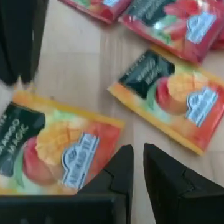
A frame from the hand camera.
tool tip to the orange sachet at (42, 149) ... 5.8 centimetres.
